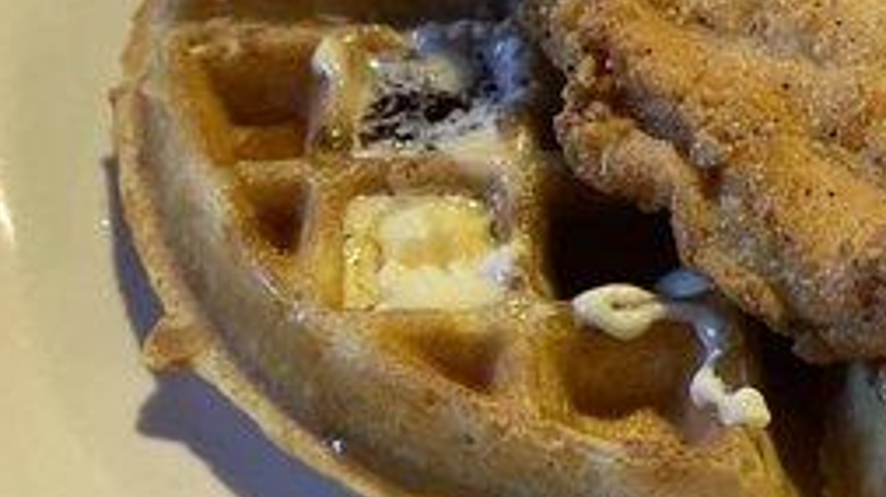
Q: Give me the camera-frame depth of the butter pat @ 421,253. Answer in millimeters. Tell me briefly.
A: About 456 mm.
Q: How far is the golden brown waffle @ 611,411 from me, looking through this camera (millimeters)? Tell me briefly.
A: The depth is 437 mm.
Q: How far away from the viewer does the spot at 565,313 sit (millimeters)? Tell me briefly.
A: The spot at 565,313 sits about 436 mm away.
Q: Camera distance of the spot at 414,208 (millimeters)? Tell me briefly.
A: Depth: 461 mm.
